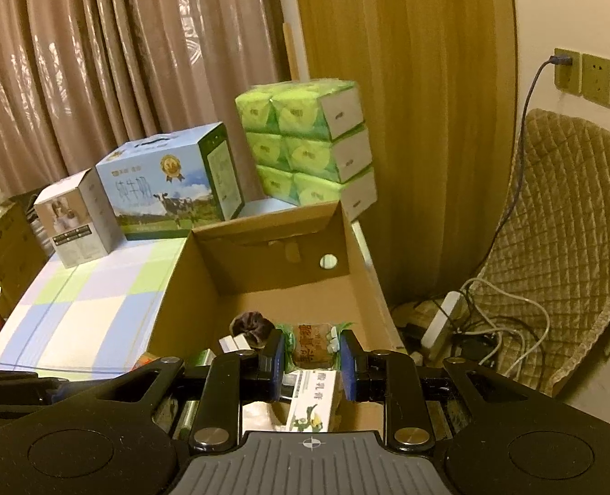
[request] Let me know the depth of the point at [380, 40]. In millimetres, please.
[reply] Its depth is about 593 millimetres.
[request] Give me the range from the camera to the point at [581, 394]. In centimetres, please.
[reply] Close to 54 centimetres.
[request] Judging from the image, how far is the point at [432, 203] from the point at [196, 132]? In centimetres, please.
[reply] Around 57 centimetres, point to point.
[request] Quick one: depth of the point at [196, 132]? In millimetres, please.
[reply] Somewhere near 625 millimetres.
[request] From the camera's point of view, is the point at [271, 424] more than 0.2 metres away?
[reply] Yep
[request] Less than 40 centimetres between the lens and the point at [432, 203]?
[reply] Nope
